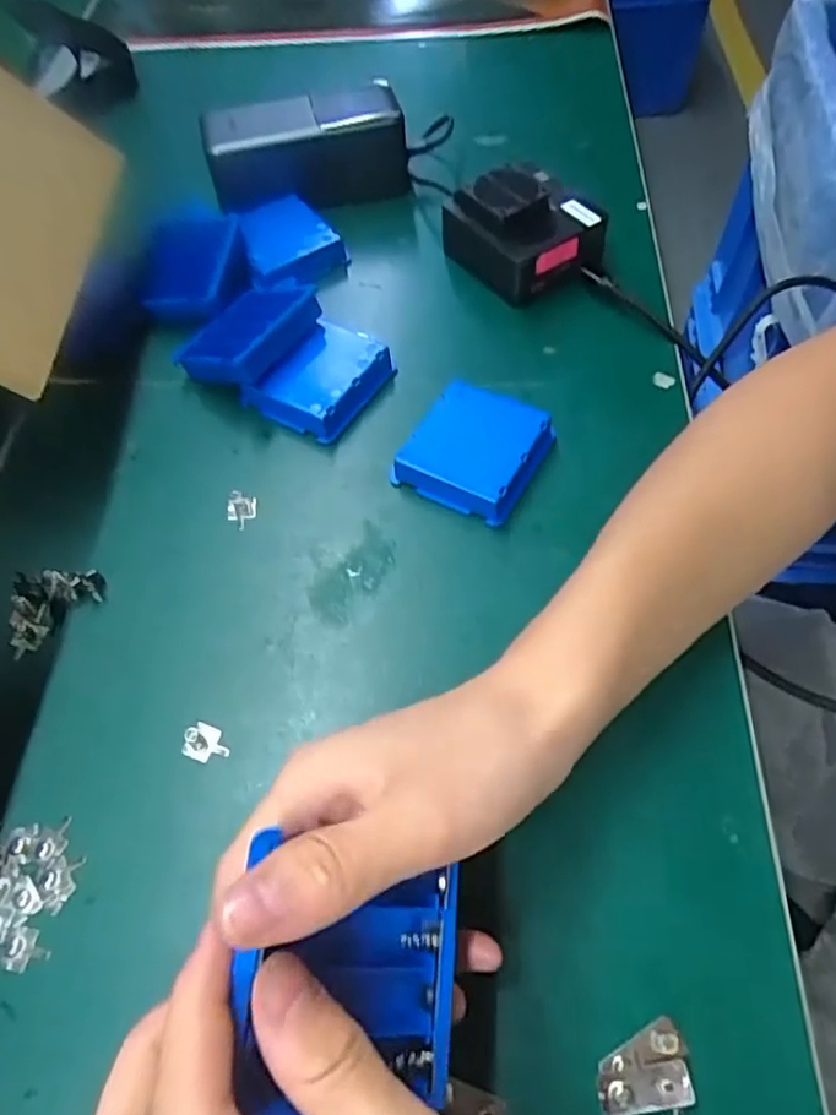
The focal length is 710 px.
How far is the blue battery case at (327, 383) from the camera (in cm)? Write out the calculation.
Edge pixels: (362, 333), (281, 426)
Real size ≈ 7.0 cm
Size in pixels = √((362 - 281)² + (426 - 333)²) = 123 px
Distance = focal length · real size / size in pixels = 710 · 7.0 / 123 = 40.4 cm
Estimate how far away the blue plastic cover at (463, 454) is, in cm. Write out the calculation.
Edge pixels: (418, 424), (533, 478)
Real size ≈ 6.6 cm
Size in pixels = √((533 - 418)² + (478 - 424)²) = 127 px
Distance = focal length · real size / size in pixels = 710 · 6.6 / 127 = 36.9 cm
